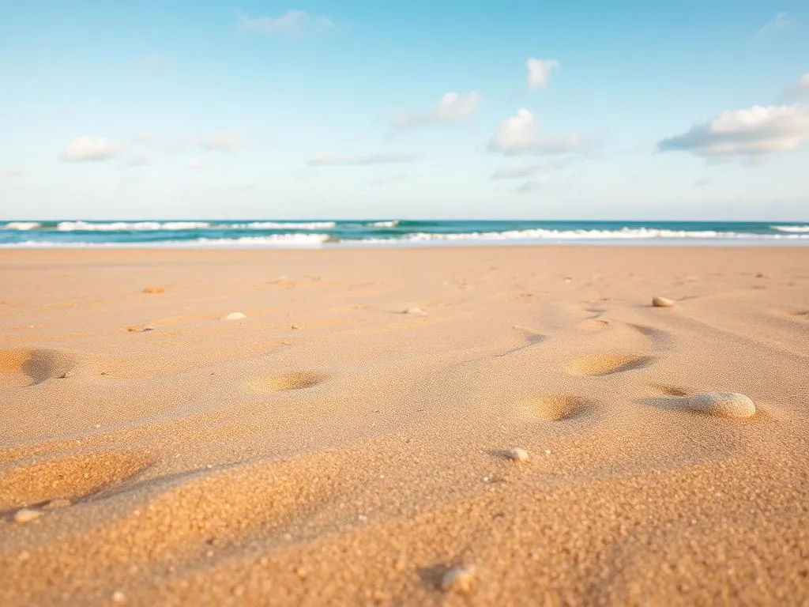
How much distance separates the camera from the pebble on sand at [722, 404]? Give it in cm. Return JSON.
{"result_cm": 47.7}
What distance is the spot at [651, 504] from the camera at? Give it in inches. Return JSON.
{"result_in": 14.9}
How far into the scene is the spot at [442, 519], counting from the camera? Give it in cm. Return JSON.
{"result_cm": 36.4}
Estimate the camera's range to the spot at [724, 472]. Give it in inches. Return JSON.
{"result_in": 16.0}
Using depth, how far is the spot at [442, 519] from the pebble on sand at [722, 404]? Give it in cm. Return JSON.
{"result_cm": 22.9}
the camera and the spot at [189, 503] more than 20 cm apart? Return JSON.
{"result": true}
